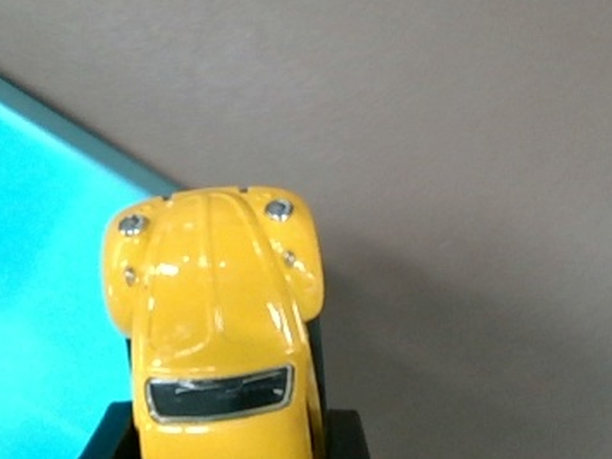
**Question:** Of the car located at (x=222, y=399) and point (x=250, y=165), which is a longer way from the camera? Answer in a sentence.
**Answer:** Of the car located at (x=222, y=399) and point (x=250, y=165), the one farther from the camera is point (x=250, y=165).

